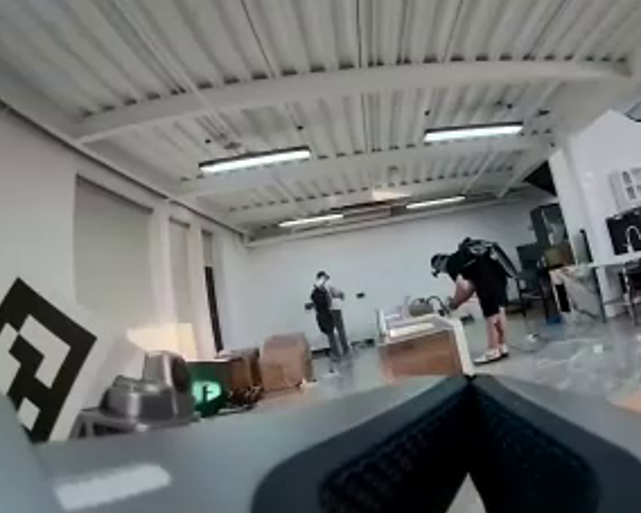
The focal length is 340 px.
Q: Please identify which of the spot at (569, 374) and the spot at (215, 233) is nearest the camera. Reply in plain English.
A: The spot at (569, 374) is the nearer one.
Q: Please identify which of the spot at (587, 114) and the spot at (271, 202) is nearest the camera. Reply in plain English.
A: The spot at (587, 114) is the nearer one.
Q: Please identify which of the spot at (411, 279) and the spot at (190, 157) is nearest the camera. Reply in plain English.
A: The spot at (190, 157) is the nearer one.
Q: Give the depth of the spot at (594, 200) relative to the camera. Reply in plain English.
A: 10.9 feet.
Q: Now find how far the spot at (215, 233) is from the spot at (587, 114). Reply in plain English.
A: 18.2 feet
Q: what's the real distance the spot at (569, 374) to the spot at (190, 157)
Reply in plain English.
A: Somewhere around 14.7 feet.
